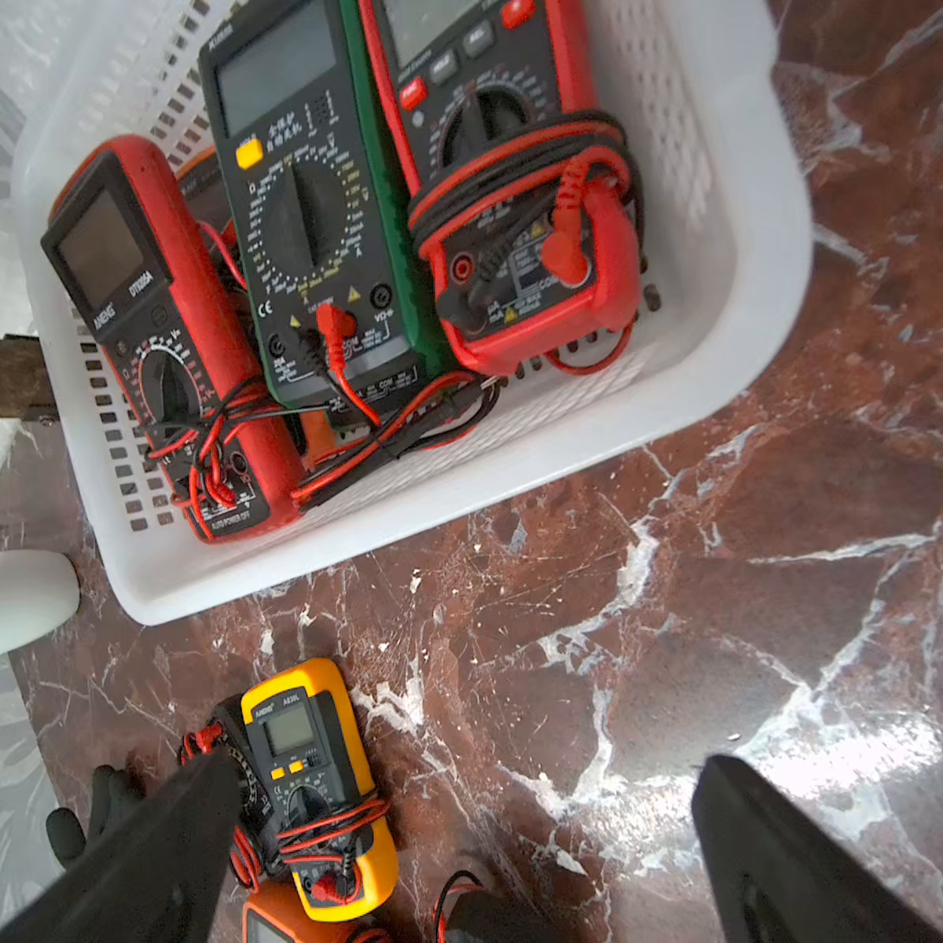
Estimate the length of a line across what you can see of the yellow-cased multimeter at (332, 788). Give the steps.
Physical span ≈ 6.6 cm
Opposite edges: (275, 809), (372, 775)
Span in the image = √((372 − 275)² + (809 − 775)²) = 103 px
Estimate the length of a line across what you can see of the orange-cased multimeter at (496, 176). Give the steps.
Physical span ≈ 7.5 cm
Opposite edges: (415, 195), (625, 146)
Span in the image = √((625 − 415)² + (195 − 146)²) = 216 px
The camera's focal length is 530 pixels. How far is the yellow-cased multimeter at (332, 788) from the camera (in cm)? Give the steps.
Distance from the camera = focal length × physical span / span in the image = 530 × 6.6 / 103 = 34.0 cm
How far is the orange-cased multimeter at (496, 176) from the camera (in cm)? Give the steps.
Distance from the camera = focal length × physical span / span in the image = 530 × 7.5 / 216 = 18.4 cm
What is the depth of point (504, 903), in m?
0.275
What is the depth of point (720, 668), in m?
0.230
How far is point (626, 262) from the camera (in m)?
0.181
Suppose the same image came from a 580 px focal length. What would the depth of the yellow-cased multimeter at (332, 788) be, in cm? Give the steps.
Distance from the camera = focal length × physical span / span in the image = 580 × 6.6 / 103 = 37.2 cm
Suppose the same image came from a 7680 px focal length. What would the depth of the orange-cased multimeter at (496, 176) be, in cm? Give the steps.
Distance from the camera = focal length × physical span / span in the image = 7680 × 7.5 / 216 = 266.7 cm
